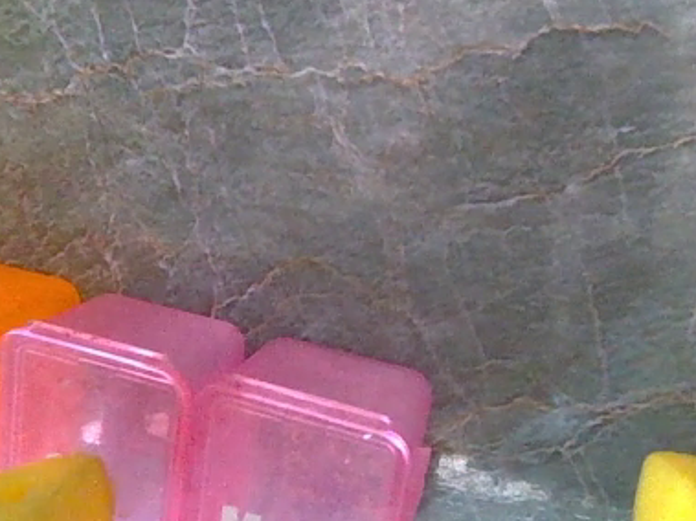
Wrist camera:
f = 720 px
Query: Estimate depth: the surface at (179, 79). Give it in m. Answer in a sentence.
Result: The distance from the camera to the surface at (179, 79) is 0.106m.
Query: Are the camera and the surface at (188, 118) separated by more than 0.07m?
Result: Yes.
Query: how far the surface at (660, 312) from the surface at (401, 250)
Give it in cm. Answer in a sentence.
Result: The surface at (660, 312) and the surface at (401, 250) sit about 3.6cm from each other.
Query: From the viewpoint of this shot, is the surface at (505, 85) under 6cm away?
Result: No.
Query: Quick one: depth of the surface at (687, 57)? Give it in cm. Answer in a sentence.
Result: The estimated depth of the surface at (687, 57) from the camera is 8.7cm.
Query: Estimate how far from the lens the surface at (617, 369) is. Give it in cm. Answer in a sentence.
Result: The depth of the surface at (617, 369) is 9.8cm.
